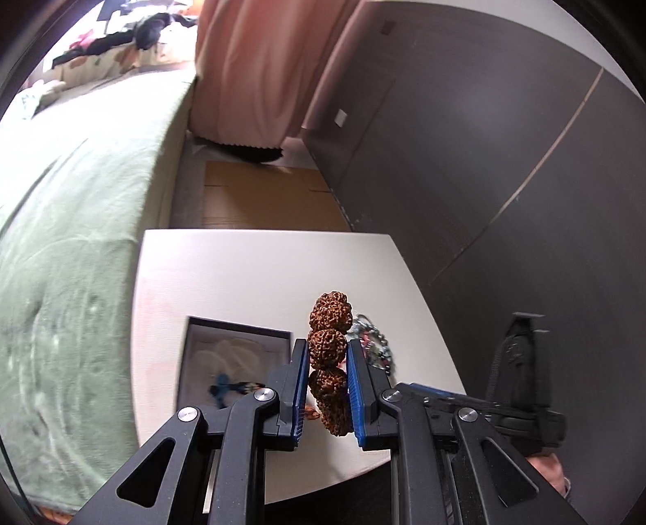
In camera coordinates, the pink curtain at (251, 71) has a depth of 0.935m.
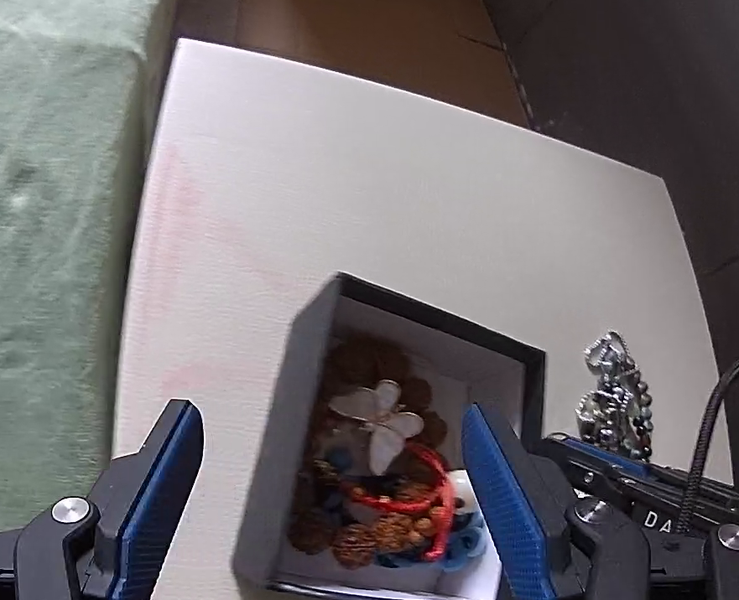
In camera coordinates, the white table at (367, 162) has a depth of 0.283m.
